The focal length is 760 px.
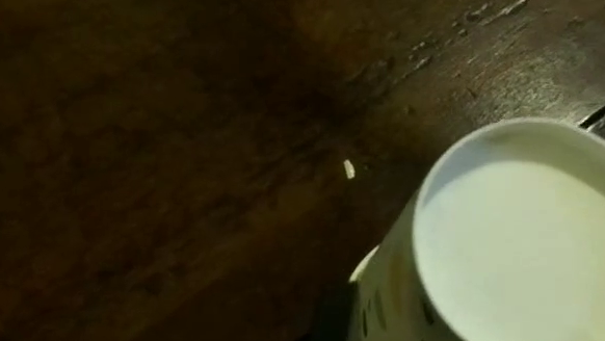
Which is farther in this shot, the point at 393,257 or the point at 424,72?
the point at 424,72

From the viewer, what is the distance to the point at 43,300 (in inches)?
11.11

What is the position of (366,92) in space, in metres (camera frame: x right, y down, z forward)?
(0.027, -0.032, 0.315)

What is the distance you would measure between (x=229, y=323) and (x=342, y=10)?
5.72 inches

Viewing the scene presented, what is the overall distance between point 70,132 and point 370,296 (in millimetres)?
170

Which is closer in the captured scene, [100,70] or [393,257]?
[393,257]

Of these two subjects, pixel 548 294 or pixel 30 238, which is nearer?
pixel 548 294

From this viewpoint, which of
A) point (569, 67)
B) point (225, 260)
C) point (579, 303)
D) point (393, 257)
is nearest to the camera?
point (579, 303)

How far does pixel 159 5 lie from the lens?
34.6 centimetres

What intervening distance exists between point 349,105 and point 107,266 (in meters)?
0.110

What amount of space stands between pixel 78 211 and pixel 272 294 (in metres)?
0.080

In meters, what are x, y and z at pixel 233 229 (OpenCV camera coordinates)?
(-0.025, 0.022, 0.289)

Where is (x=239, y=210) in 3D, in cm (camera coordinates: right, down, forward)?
(-2.3, 1.5, 29.3)

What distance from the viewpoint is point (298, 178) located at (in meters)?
0.298

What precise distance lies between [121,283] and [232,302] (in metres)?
0.040

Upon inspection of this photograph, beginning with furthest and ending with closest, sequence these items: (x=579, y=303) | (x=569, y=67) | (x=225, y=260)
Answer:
(x=569, y=67), (x=225, y=260), (x=579, y=303)

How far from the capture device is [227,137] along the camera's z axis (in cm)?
30.9

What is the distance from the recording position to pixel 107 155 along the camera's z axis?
0.310m

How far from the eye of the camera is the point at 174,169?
11.97 inches

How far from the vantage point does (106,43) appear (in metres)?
0.338

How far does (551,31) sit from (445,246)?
0.194m

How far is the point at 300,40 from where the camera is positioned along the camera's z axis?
0.331 metres

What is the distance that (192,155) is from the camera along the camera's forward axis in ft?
1.005
